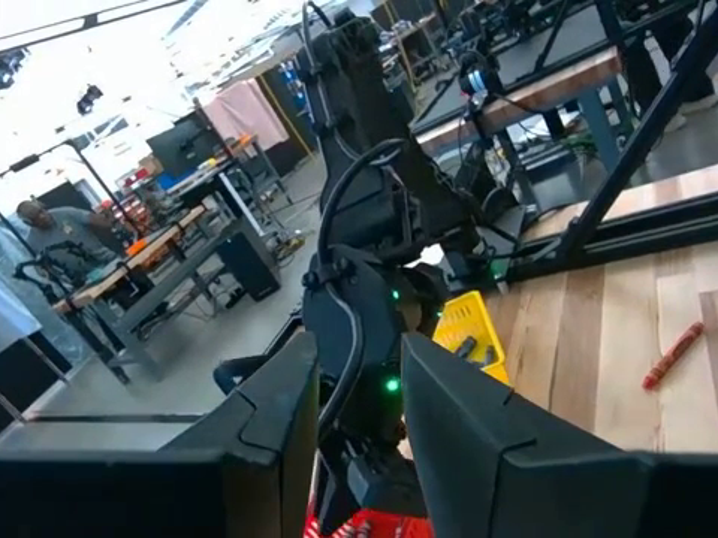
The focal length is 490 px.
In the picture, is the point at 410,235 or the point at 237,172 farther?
the point at 237,172

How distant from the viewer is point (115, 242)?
11.960 feet

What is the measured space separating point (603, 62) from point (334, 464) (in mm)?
1519

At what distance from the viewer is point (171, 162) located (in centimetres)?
447.7

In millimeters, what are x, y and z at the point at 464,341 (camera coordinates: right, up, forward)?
(131, -92, 625)

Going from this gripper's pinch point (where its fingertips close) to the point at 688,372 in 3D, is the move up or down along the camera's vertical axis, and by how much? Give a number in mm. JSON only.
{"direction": "down", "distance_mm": 71}

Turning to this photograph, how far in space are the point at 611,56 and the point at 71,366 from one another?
513.0 cm

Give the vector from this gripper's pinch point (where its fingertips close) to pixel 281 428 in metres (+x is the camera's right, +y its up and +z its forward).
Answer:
(-0.011, -0.001, -0.048)

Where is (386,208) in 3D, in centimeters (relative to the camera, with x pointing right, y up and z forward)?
(1.9, 4.5, 36.2)

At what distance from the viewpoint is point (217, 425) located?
0.206ft

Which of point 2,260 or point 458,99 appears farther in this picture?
point 2,260

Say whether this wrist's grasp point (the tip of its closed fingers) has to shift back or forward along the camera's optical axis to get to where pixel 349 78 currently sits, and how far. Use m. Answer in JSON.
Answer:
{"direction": "forward", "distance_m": 0.322}

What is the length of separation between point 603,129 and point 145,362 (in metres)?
3.488

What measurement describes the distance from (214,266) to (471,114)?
348.7cm

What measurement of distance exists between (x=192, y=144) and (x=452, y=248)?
445.3 cm

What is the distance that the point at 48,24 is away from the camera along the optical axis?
11.672 feet

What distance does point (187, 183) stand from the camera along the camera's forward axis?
4.440m

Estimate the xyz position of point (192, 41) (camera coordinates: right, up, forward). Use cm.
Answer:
(-177.4, 242.0, 500.3)

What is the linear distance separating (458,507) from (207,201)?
15.523ft

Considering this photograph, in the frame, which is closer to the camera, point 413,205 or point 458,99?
point 413,205

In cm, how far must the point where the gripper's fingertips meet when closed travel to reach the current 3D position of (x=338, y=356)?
19.0

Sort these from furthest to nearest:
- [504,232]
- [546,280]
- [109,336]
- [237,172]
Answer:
[237,172]
[109,336]
[504,232]
[546,280]

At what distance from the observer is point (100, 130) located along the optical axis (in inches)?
177.32

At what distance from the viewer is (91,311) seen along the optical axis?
3606mm

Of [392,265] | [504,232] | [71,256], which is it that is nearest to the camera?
[392,265]

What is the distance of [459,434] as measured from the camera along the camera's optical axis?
0.238ft

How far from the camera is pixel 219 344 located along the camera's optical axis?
3675mm
